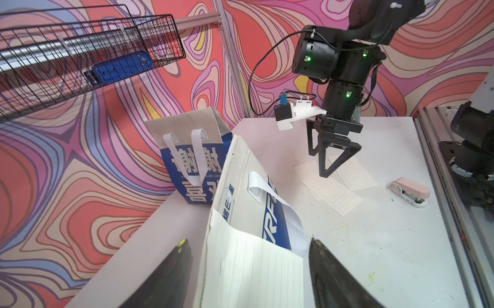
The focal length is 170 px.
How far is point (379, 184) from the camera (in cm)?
43.3
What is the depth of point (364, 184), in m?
0.442
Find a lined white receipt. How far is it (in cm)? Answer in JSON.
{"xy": [357, 179], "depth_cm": 46.0}
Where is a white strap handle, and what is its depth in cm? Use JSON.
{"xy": [198, 136], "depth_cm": 38.0}
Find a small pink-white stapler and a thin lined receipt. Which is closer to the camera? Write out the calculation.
Small pink-white stapler: at (415, 194), depth ~ 36.1 cm
Thin lined receipt: at (254, 272), depth ~ 15.9 cm
Comparison: 15.9 < 36.1
Closer: thin lined receipt
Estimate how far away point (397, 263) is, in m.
0.304
